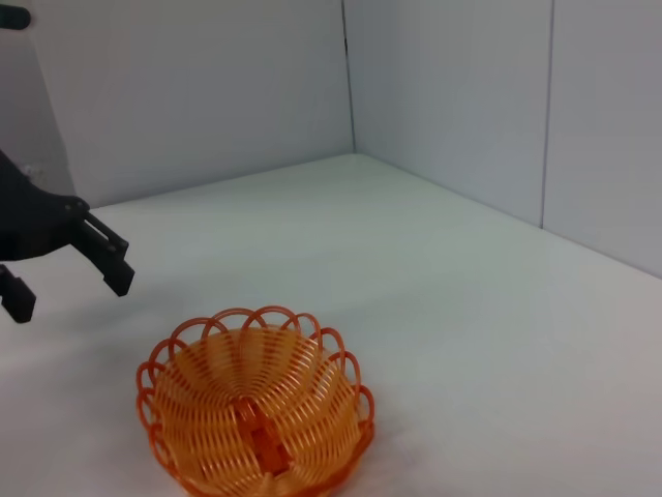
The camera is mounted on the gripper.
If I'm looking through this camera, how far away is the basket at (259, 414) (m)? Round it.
0.38 m
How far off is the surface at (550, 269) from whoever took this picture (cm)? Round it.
53 cm
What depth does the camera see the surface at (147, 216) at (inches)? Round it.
30 in
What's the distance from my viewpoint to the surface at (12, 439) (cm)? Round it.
39 cm
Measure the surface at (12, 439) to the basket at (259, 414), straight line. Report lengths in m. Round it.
0.16 m
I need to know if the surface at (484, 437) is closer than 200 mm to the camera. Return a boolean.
False
